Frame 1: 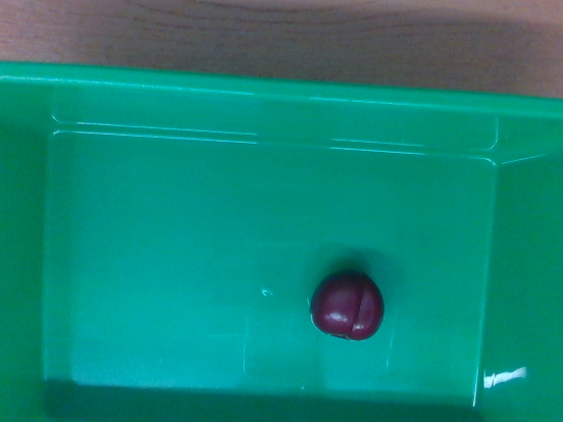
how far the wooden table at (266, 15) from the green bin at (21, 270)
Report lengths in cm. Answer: 25.6
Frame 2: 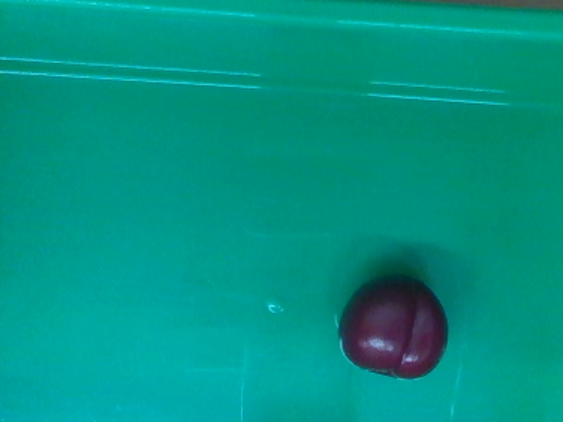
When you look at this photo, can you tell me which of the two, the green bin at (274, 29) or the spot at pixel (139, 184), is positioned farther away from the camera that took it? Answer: spot at pixel (139, 184)
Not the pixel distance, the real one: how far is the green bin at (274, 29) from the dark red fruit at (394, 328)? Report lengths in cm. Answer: 16.9
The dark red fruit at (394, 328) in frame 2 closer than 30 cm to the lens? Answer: no
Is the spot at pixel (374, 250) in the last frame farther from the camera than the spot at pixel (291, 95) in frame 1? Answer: yes
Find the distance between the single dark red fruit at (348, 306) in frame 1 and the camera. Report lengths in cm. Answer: 44.7
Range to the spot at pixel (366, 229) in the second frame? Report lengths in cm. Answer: 48.0
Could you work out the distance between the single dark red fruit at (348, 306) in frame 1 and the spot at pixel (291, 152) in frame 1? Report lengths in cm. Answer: 12.4
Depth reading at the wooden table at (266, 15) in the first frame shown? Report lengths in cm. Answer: 46.5
